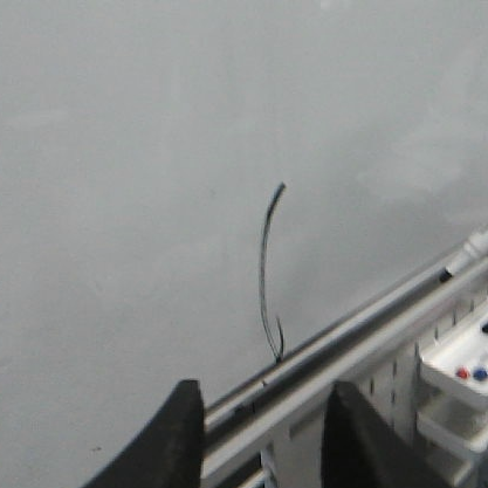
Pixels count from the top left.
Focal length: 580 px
[request] How far sideways must you move the gripper to be aligned with the whiteboard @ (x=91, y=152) in centimeters? A rough figure will do. Use signs: + is right.
[reply] -9
[request] tcp to the whiteboard along the approach axis, how far
Measure in centimeters. A rough figure will do.
[reply] 20
[request] If I want the jaws centered on the whiteboard vertically in the wrist view, how far up or down do I go in centimeters? A rough figure will do. Positive means up.
[reply] 2
